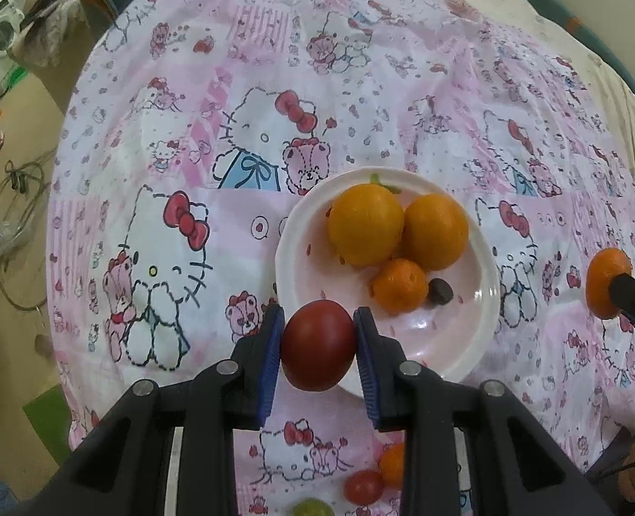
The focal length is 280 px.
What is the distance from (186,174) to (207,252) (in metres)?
0.069

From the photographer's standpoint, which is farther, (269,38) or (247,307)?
(269,38)

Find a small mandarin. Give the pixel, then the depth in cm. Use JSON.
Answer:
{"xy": [399, 285], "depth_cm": 20.3}

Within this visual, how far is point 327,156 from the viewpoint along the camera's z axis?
0.250 m

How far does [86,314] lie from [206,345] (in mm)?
124

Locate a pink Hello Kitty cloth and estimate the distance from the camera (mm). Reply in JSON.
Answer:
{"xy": [168, 233], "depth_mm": 187}

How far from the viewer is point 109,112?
220 mm

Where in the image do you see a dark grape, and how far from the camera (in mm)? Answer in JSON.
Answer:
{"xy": [440, 290], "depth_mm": 225}

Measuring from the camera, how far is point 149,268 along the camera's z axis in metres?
0.179

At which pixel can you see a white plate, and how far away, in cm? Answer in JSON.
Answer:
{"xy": [296, 241], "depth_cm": 21.3}

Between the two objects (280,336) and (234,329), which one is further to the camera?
(234,329)

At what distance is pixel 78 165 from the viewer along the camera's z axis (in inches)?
8.17

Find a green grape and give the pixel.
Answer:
[312,515]

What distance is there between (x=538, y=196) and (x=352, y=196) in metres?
0.275

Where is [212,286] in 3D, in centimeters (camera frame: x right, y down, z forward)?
(-7.6, 2.1, 19.6)

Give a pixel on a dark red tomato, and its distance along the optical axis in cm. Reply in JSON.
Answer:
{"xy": [317, 350], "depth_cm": 10.1}

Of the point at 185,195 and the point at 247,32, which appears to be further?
the point at 247,32

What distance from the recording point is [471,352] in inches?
7.95

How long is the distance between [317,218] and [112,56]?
0.307 m

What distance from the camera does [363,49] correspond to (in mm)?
301

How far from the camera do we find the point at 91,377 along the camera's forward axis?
164mm

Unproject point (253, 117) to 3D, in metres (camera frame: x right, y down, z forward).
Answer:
(-0.063, -0.138, 0.250)

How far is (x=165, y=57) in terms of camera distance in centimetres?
23.8
